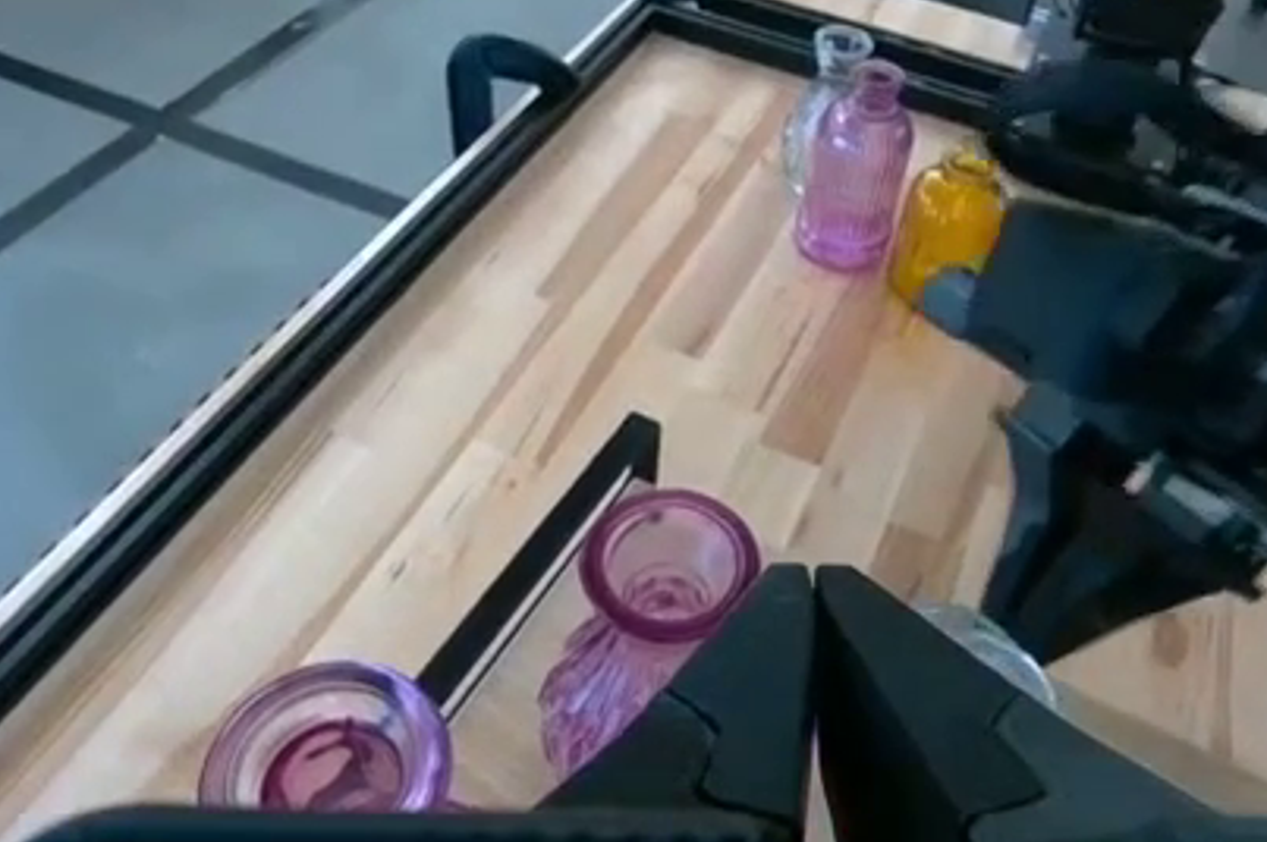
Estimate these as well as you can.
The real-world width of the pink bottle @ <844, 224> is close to 5.9 centimeters.
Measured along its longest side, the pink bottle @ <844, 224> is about 13.2 centimeters.
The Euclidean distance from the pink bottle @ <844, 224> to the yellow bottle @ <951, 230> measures 7.2 centimeters.
